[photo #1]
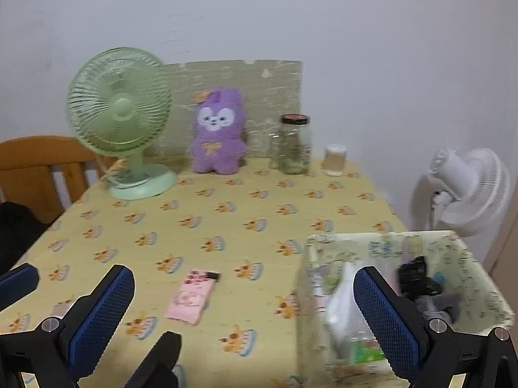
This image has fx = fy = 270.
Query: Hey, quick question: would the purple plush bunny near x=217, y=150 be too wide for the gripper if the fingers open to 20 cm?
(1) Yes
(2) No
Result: (2)
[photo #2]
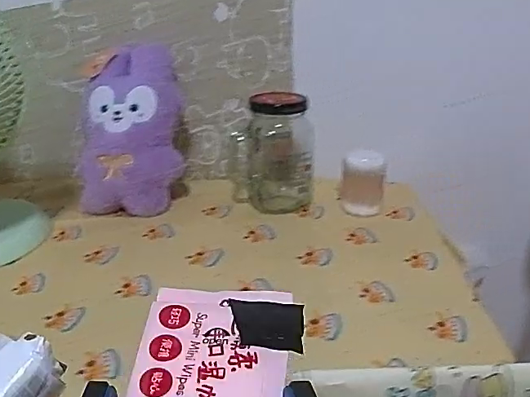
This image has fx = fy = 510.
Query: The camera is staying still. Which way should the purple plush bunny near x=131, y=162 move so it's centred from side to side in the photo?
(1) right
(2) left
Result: (1)
